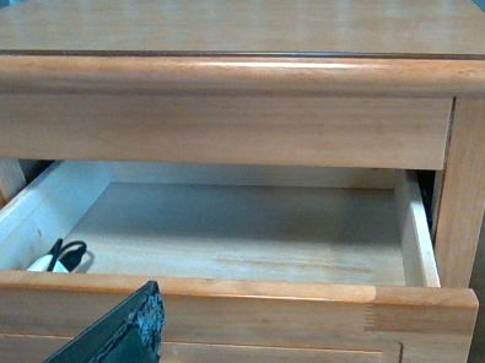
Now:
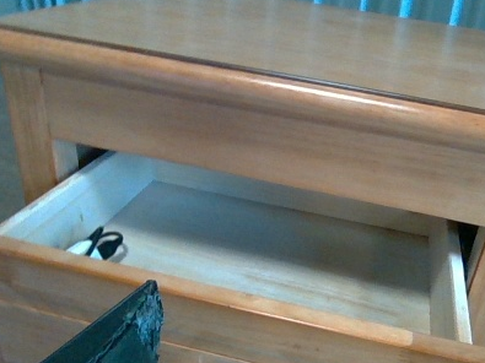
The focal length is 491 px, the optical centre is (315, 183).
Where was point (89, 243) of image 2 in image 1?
[49, 257]
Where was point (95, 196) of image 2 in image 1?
[50, 209]
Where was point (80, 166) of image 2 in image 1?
[27, 181]
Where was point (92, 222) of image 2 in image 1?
[52, 235]
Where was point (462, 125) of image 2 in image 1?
[396, 73]
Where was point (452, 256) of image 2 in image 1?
[413, 204]
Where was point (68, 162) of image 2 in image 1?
[13, 179]
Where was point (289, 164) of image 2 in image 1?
[234, 143]
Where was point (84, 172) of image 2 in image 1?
[32, 186]
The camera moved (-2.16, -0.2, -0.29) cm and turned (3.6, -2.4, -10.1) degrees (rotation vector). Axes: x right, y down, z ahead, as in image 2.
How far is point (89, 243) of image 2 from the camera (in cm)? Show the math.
Same point in image 1: (49, 257)
Lens distortion: small
Without the rotation = (49, 257) rotated by (-3.6, 2.4, 10.1) degrees = (62, 241)
Disparity in x = 62 - 89 = -27 px
Pixels from centre = 62 - 315 = -253 px
Depth = (focal length × move right - pixels from centre × move ahead) / disparity = (491 × (-2.16) - (-253) × (-0.29)) / (-27) = (-1060.56 - 73.37) / (-27) = -1133.93 / (-27) = 42.0 cm
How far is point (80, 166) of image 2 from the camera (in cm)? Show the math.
Same point in image 1: (27, 181)
Lens distortion: small
Without the rotation = (27, 181) rotated by (-3.6, 2.4, 10.1) degrees = (56, 164)
Disparity in x = 56 - 80 = -24 px
Pixels from centre = 56 - 315 = -259 px
Depth = (focal length × move right - pixels from centre × move ahead) / disparity = (491 × (-2.16) - (-259) × (-0.29)) / (-24) = (-1060.56 - 75.11) / (-24) = -1135.67 / (-24) = 47.3 cm
